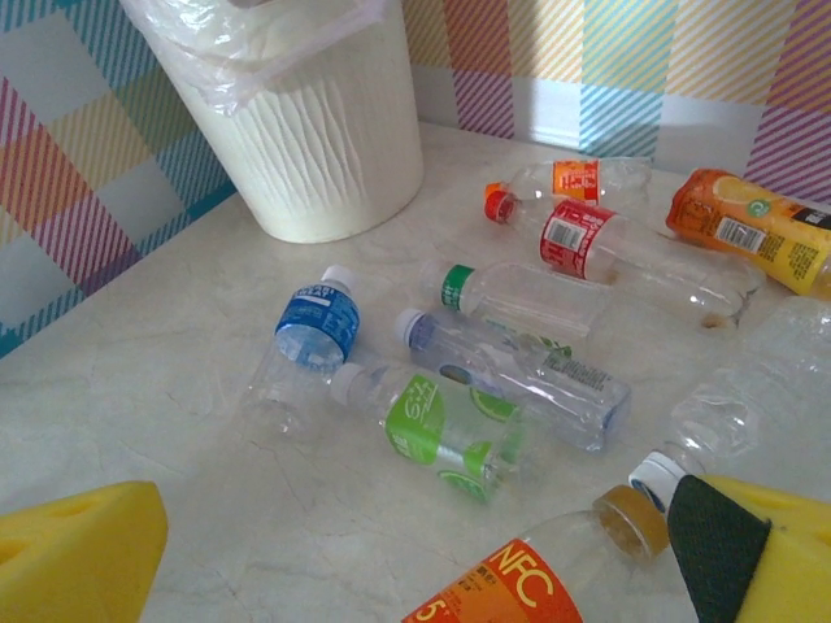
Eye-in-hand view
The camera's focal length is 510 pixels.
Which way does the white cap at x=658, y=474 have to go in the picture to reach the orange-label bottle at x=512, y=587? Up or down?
Down.
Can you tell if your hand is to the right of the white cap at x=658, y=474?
No.
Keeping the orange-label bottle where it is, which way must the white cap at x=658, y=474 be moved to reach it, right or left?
Left.
